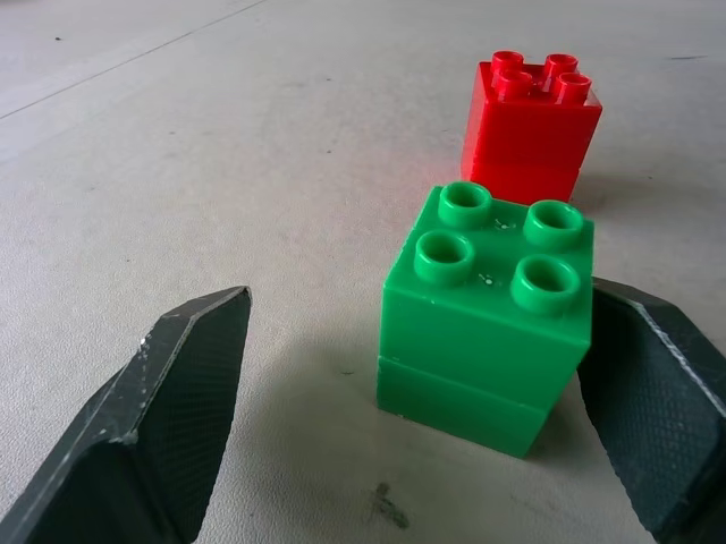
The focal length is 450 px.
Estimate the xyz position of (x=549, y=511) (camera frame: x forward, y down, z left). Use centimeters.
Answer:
(7.8, 4.2, -3.3)

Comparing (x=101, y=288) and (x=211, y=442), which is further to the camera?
(x=101, y=288)

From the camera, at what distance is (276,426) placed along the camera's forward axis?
0.298 feet

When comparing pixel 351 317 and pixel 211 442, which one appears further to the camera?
pixel 351 317

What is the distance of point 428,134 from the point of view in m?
0.182

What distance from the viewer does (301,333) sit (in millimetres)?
109

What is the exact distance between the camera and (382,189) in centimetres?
15.3

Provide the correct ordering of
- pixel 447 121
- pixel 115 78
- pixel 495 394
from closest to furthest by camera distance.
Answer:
pixel 495 394, pixel 447 121, pixel 115 78

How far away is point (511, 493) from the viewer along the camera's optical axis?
81mm

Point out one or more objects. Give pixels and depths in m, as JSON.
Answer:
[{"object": "cube", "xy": [487, 317], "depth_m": 0.066}]

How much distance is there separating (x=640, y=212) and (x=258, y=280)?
4.73 inches

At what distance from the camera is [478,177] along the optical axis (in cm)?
13.2

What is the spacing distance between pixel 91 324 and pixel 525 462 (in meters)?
0.106

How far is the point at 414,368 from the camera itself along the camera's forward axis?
0.262 ft

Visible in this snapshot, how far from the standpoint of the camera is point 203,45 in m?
0.270

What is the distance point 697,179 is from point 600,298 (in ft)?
0.351

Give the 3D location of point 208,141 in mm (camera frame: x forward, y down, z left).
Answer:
(181, -54, 63)

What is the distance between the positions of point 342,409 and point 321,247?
0.173 feet
